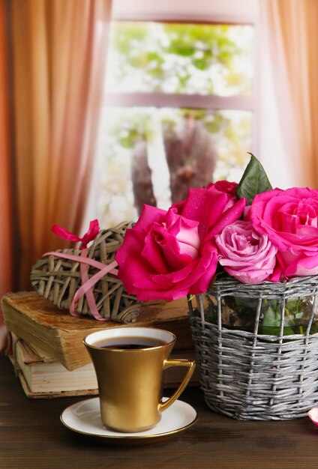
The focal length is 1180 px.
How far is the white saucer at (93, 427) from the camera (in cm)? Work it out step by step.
Edges: (59, 417), (196, 420)
True size ≈ 13.0 cm
Size in pixels = √((196 - 59)² + (420 - 417)²) = 137 px
Distance = focal length · true size / size in pixels = 1180 · 13.0 / 137 = 112.0 cm
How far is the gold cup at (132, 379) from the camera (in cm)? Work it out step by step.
Edges: (92, 364), (195, 365)
True size ≈ 9.6 cm
Size in pixels = √((195 - 92)² + (365 - 364)²) = 103 px
Distance = focal length · true size / size in pixels = 1180 · 9.6 / 103 = 110.0 cm
